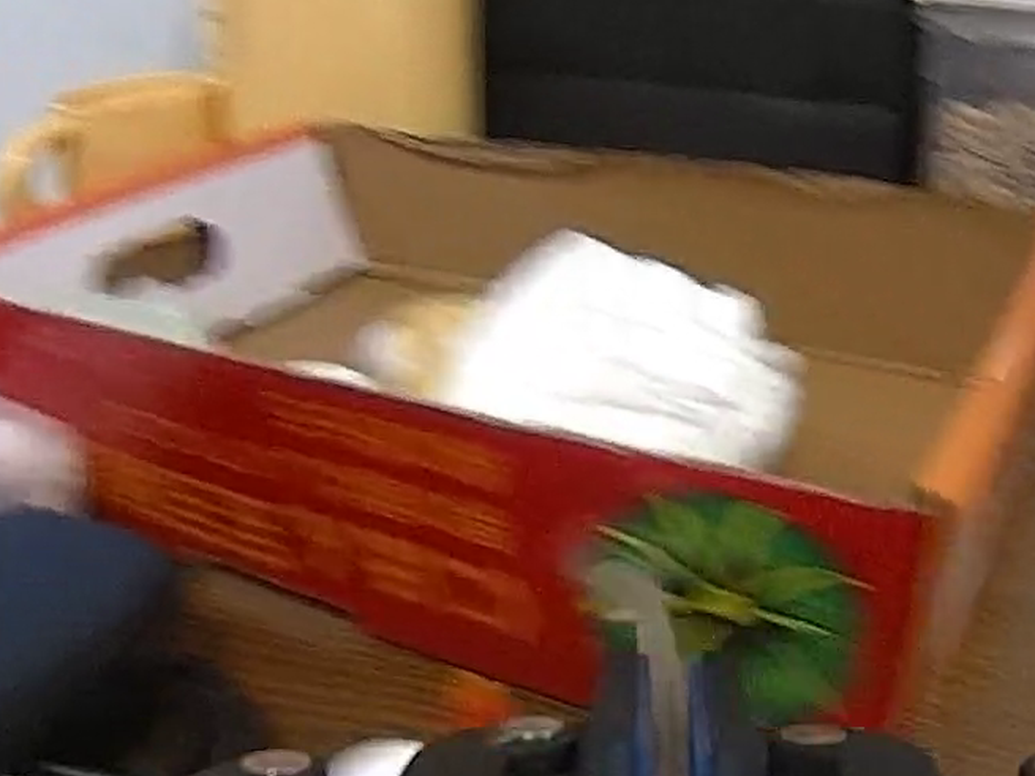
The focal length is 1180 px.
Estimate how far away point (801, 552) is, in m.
0.217
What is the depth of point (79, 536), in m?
0.244
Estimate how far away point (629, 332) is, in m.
0.304
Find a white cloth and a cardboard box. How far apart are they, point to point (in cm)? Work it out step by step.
White cloth: pixel (587, 340), depth ≈ 29.7 cm
Cardboard box: pixel (833, 576), depth ≈ 21.6 cm
Offset in the image plane ≈ 7.0 cm
Depth offset = 29.7 - 21.6 = 8.1 cm
Distance = sqrt(offset in the image plane^2 + depth offset^2) = sqrt(7.0^2 + 8.1^2) = 10.7 cm
